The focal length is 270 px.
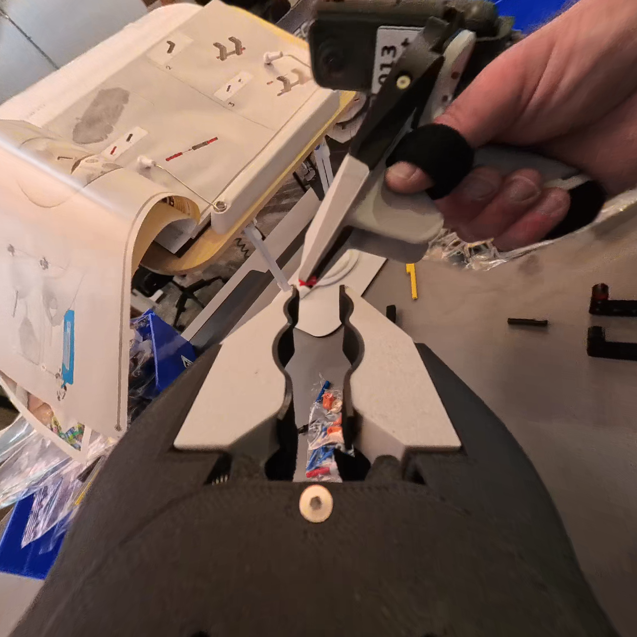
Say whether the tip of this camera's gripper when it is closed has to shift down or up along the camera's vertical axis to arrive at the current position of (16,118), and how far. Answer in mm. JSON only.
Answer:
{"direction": "up", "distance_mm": 194}

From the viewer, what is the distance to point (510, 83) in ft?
0.371

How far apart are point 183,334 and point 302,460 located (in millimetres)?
456

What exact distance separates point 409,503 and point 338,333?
0.270 metres

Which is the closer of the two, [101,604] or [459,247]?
[101,604]

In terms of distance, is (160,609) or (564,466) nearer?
(160,609)

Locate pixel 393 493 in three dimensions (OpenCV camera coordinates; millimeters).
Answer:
(14, 33, 50)

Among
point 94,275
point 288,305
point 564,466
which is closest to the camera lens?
point 288,305

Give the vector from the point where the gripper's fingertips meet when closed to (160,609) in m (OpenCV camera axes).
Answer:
(-0.023, 0.057, -0.113)

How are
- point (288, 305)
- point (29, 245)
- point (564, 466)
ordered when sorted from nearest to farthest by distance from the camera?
point (288, 305)
point (564, 466)
point (29, 245)

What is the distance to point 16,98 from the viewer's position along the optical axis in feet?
0.997

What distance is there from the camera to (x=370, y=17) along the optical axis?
0.511 ft

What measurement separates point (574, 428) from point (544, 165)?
0.150m

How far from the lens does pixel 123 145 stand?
0.844 feet

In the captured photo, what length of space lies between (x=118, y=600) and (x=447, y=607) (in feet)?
0.156

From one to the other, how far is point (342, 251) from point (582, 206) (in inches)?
5.02

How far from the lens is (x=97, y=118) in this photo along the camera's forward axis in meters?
0.266

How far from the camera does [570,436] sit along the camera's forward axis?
157 millimetres

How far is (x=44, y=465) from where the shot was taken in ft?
0.868

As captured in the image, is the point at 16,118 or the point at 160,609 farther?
the point at 16,118

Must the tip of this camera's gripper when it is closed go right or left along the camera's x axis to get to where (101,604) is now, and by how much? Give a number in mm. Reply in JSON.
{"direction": "left", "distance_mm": 31}

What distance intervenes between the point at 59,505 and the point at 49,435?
9.8 cm

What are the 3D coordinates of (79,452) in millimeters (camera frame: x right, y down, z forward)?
(-208, 116, 233)

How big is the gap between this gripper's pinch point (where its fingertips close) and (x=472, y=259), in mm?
195

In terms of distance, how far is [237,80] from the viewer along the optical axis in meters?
0.294

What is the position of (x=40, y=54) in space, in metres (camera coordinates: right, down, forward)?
(-3.056, -2.903, 2.936)

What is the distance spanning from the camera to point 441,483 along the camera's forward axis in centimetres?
5.6
